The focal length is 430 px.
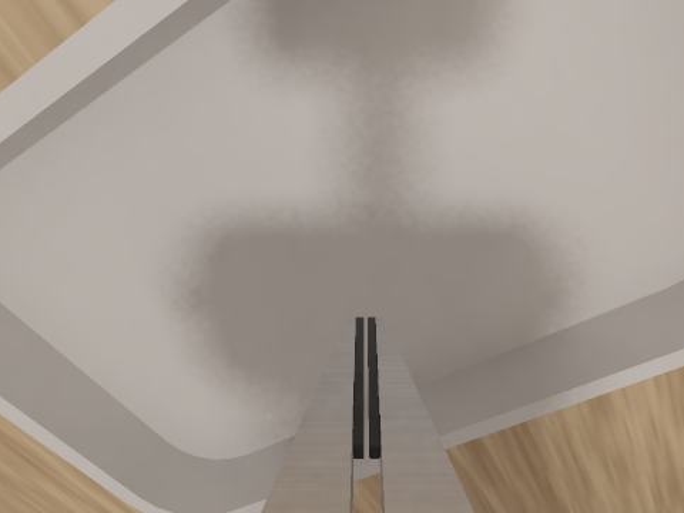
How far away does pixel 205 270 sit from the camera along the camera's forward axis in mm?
151

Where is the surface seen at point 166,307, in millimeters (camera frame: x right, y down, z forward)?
(-64, 18, 159)

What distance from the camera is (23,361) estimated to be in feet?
0.523

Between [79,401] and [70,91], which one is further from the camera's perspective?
[79,401]

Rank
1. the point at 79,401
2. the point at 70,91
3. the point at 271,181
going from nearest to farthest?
the point at 70,91 < the point at 271,181 < the point at 79,401

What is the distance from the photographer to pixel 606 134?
12.1 centimetres

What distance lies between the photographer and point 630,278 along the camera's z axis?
0.143 meters

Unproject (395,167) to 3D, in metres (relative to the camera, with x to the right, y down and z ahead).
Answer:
(0.017, -0.027, 0.129)

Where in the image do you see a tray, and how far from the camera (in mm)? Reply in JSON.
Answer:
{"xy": [361, 183], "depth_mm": 132}

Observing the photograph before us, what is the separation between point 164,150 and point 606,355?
0.510 ft

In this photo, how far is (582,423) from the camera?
7.23 inches

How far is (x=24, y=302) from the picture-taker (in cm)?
16.1

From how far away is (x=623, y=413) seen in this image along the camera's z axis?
180 mm

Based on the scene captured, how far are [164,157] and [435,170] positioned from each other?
0.082 meters

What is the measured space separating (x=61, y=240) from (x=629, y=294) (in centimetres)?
19.7

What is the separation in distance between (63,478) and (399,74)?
0.243 meters

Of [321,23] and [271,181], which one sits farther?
[271,181]

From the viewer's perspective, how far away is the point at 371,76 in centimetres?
11.7
